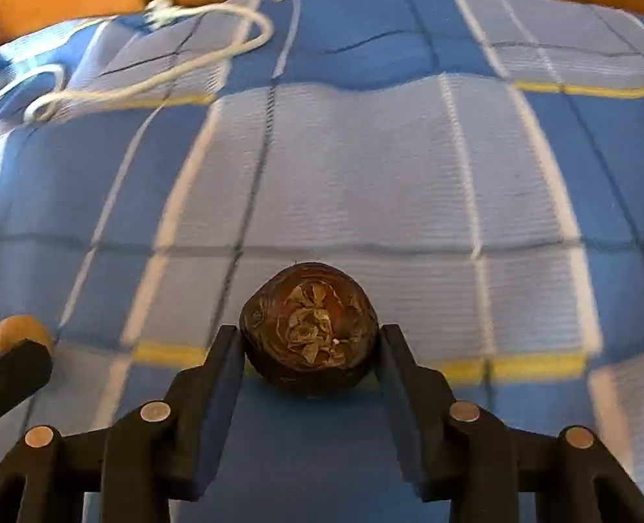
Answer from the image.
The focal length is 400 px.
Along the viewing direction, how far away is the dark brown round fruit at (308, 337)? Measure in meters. Roughly 0.106 m.
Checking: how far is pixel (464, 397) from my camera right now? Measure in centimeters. Depth: 11.2 cm.
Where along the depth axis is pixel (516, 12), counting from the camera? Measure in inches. Depth: 9.2 in.
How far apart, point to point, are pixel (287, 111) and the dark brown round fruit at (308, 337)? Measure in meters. roughly 0.133 m
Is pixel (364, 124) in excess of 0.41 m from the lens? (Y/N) N.
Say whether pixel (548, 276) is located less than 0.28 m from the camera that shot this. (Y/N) Y.
